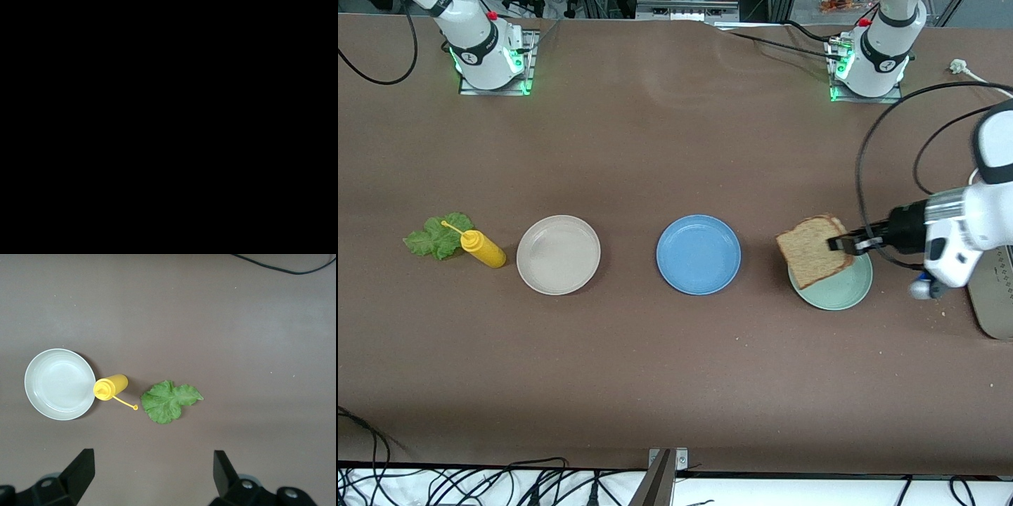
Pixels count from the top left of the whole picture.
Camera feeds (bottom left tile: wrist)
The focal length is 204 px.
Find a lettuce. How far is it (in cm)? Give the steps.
Location: (169, 401)
Endpoints: (148, 415), (188, 384)
Apparent size = √((188 − 148)² + (415 − 384)²) = 51 px
True size ≈ 14.1 cm
Distance from the camera = focal length × true size / apparent size = 204 × 14.1 / 51 = 56.4 cm
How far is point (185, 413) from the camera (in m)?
0.578
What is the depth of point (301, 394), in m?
0.563
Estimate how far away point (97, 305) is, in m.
0.544
